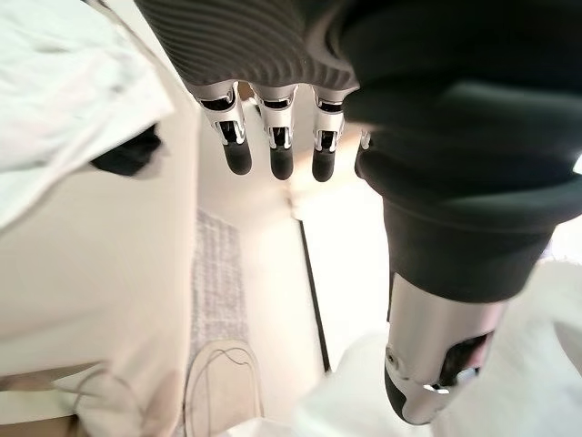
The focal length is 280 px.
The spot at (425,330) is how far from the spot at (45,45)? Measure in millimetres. roughly 423 mm
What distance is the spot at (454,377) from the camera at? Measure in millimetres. roughly 71 mm
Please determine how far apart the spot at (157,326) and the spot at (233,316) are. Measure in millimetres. roughly 854 mm
